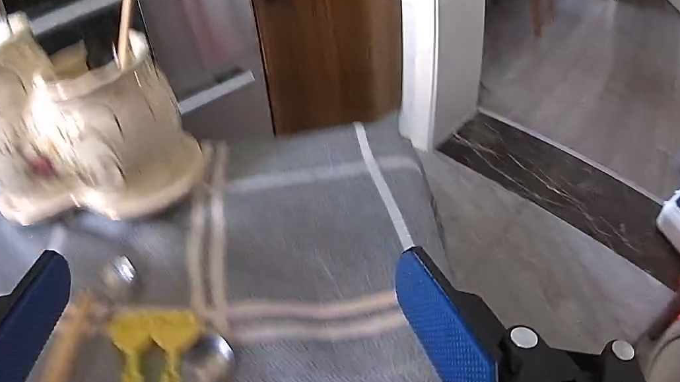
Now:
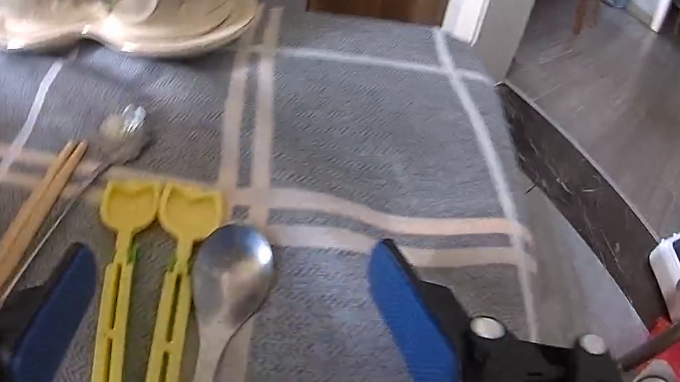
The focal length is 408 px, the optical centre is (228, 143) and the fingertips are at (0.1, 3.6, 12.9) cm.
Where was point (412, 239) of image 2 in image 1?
[339, 320]
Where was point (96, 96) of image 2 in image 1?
[95, 253]
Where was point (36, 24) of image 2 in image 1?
[36, 200]
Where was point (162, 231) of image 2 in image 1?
[156, 346]
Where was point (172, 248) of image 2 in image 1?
[165, 357]
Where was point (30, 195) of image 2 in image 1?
[65, 337]
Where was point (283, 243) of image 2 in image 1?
[240, 342]
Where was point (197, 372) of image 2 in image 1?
out of view
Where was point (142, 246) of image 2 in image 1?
[146, 359]
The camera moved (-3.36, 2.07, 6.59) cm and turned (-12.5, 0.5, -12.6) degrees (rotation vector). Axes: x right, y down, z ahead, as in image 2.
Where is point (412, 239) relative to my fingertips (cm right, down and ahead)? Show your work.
In image 1: (339, 320)
Lens distortion: too large to triangulate
Depth by eye ~ 14.7 cm
Right of the camera ~ 7.3 cm
Down from the camera ~ 3.8 cm
Offset = (right, down, depth) - fingertips = (7.3, 3.8, 14.7) - (0.1, 3.6, 12.9) = (7.2, 0.2, 1.8) cm
Would the fingertips close on that exact spot? no
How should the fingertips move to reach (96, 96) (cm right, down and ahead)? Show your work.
In image 1: (95, 253)
Lens distortion: too large to triangulate
Depth by eye ~ 21.0 cm
Right of the camera ~ -7.1 cm
Down from the camera ~ -2.5 cm
Offset = (right, down, depth) - fingertips = (-7.1, -2.5, 21.0) - (0.1, 3.6, 12.9) = (-7.2, -6.1, 8.1) cm
Would the fingertips close on that exact spot? no
